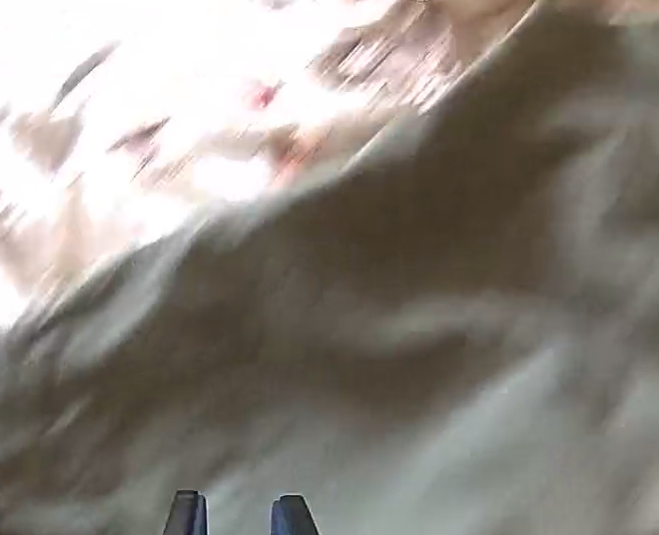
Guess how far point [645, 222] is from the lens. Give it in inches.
Approximately 9.4 in.
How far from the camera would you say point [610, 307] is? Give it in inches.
Approximately 9.3 in.
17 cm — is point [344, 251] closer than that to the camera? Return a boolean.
False
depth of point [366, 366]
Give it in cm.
Approximately 24.6 cm.
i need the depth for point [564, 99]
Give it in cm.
Approximately 27.5 cm.
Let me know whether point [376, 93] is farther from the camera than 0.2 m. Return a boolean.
True
